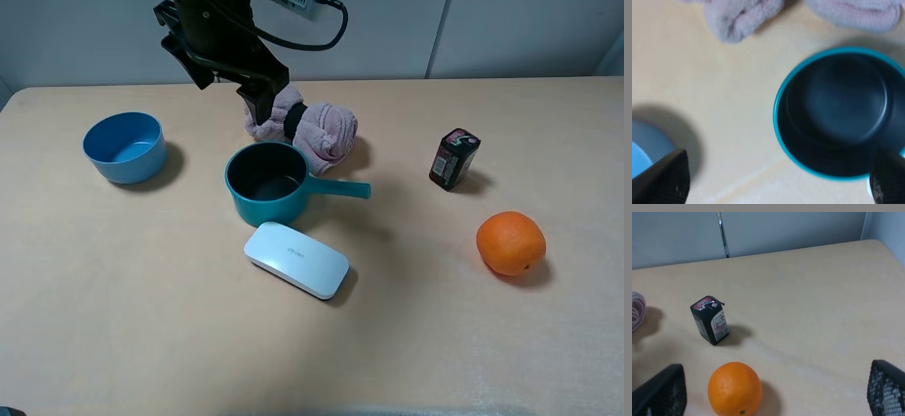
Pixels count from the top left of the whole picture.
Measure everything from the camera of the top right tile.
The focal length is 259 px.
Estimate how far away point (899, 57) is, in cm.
25.4
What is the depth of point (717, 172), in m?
0.297
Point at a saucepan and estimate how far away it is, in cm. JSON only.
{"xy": [841, 110], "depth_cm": 26.4}
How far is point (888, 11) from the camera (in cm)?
23.4
